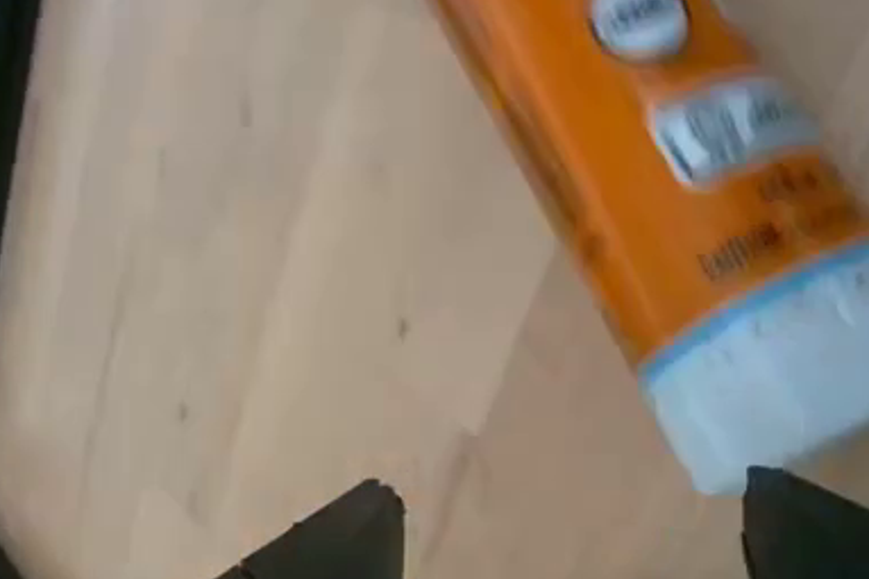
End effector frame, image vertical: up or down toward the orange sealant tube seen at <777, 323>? up
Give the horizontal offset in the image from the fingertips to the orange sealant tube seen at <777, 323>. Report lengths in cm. 3.5 centimeters right
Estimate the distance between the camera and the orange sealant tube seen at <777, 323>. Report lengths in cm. roughly 11.9 centimeters
